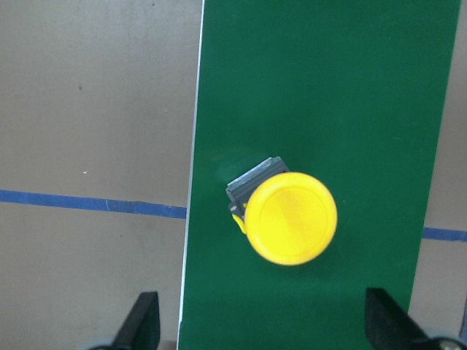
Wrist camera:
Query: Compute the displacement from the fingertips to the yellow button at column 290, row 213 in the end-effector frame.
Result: right 0.014 m, up 0.040 m and forward 0.000 m
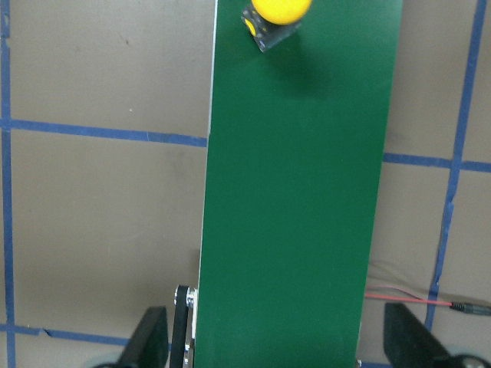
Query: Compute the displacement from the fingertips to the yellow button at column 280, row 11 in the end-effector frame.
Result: right 0.006 m, up 0.146 m and forward 0.048 m
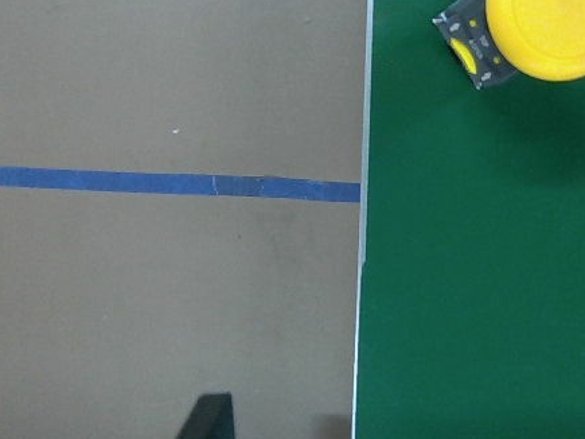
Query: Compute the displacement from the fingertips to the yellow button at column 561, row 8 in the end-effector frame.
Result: right 0.036 m, up 0.100 m and forward 0.011 m
